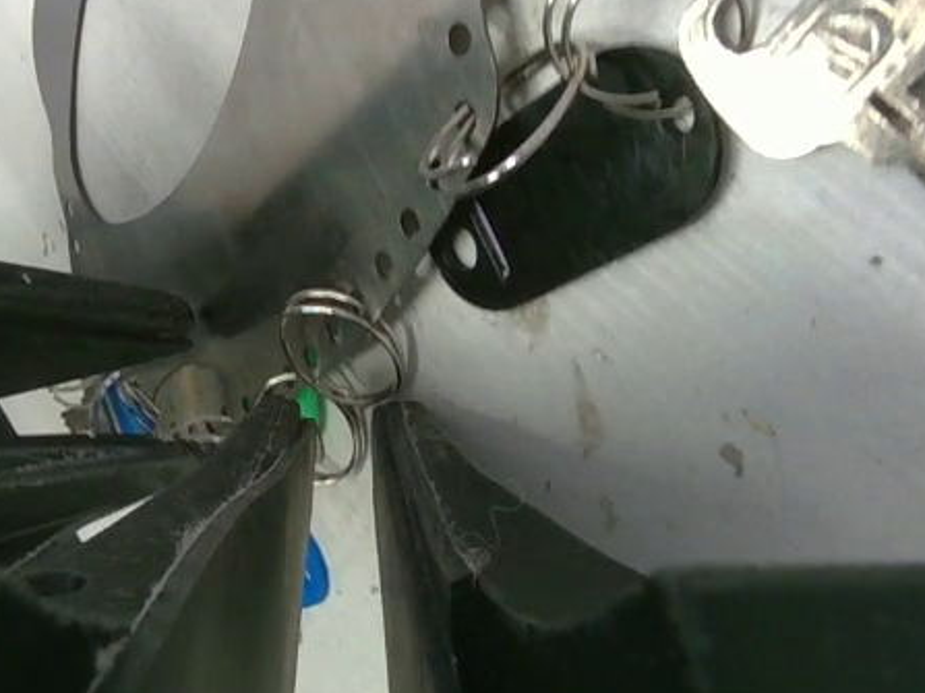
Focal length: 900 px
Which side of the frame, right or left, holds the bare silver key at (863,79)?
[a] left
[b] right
b
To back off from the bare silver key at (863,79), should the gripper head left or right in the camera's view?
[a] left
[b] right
a
